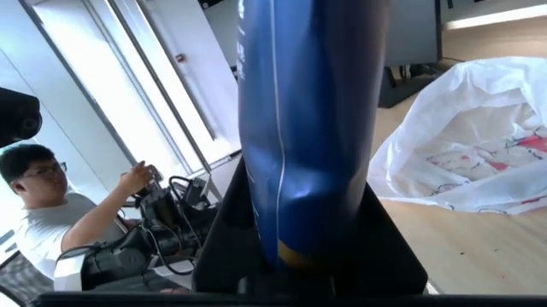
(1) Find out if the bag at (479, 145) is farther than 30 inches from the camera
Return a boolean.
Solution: false
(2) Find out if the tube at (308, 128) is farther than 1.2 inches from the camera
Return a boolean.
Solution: true
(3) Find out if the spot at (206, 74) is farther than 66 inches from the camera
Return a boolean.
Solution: true
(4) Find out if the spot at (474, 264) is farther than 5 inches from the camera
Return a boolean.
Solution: true
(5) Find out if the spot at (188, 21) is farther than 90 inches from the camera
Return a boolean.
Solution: true
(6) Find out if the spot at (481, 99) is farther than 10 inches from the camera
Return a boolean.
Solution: true
